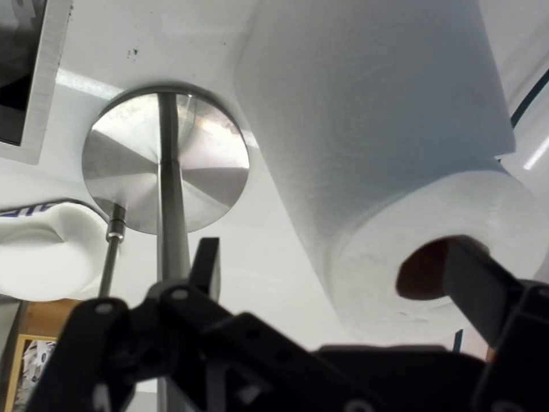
Input: How far is the brown core at 418,274 from the point at 450,189? Roughly is fine. Use a full sentence.
Output: distance from the brown core at 418,274 to the point at 450,189 is roughly 5 cm
Input: Check whether the point at 450,189 lies at a greater depth than the brown core at 418,274. Return a boolean.
Output: false
Input: how much farther is the point at 91,153 compared to the point at 477,387
Roughly is fine. Use a full sentence.
Output: Compared with the point at 477,387, the point at 91,153 is farther from the lens by 32 cm.
Input: Estimate the distance between the camera and the point at 29,182. Roughly is fine. Use a full sentence.
Output: Relative to the camera, the point at 29,182 sits at a depth of 41 cm.
